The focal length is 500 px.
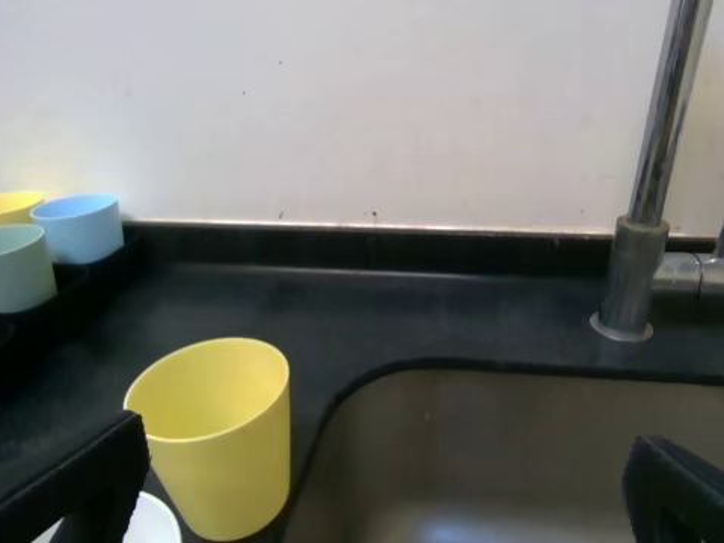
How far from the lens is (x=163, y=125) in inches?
20.17

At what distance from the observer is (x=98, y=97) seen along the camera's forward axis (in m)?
0.510

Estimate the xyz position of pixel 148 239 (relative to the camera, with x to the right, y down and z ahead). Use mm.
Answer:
(-234, -36, 554)

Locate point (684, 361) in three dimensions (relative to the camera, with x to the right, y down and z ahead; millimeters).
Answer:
(252, 70, 372)

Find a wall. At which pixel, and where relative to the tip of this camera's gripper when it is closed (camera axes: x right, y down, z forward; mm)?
(359,106), offset (-7, -189, 373)

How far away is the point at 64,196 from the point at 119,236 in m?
0.108

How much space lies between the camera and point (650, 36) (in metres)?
0.408

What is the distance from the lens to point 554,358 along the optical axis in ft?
1.252

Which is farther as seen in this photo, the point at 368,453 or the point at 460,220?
the point at 460,220

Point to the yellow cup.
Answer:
[214, 430]

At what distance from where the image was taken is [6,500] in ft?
0.220

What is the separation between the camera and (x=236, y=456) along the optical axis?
22.9 cm

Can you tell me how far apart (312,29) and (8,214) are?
1.131 feet

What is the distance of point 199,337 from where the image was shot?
17.11 inches

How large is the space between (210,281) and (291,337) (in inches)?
5.79

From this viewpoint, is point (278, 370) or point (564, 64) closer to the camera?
point (278, 370)

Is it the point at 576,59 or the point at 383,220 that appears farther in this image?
the point at 383,220

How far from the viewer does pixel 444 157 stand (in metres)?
0.479

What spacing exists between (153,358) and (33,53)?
337mm
